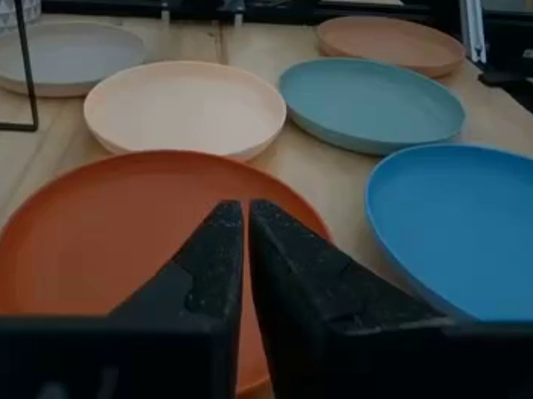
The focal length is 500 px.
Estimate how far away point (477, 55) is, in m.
0.657
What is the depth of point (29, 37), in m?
0.626
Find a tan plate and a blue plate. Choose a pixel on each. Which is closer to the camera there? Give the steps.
Tan plate: pixel (392, 41), depth ≈ 68.7 cm
Blue plate: pixel (517, 244), depth ≈ 33.7 cm
Comparison: 33.7 < 68.7
Closer: blue plate
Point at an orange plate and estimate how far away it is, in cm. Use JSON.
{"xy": [90, 236], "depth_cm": 31.9}
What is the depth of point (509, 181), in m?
0.381
